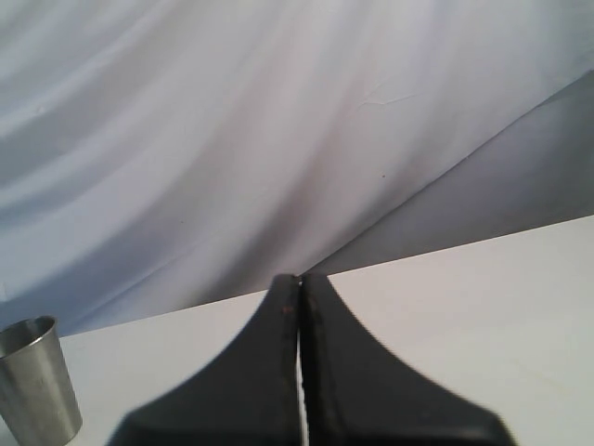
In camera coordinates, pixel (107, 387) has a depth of 45 centimetres.
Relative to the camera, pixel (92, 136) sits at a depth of 65 centimetres.
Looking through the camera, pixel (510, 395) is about 32 centimetres away.
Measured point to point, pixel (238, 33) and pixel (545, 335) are 50 centimetres apart.
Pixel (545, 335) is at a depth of 37 centimetres.
